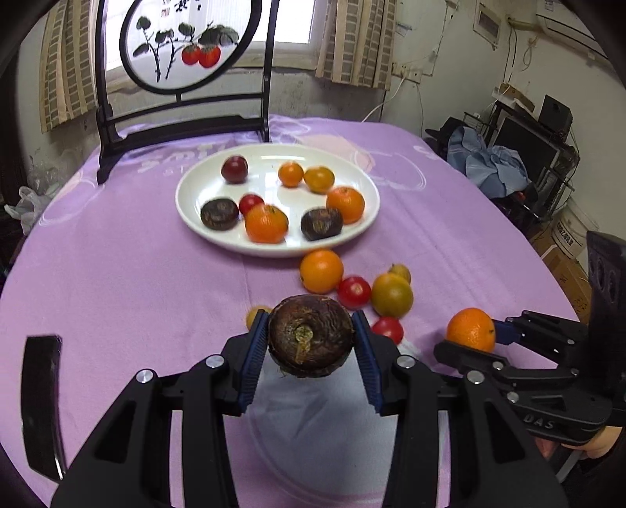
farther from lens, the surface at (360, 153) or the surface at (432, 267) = The surface at (360, 153).
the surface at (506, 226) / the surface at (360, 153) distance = 13in.
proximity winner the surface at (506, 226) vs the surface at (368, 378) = The surface at (368, 378).
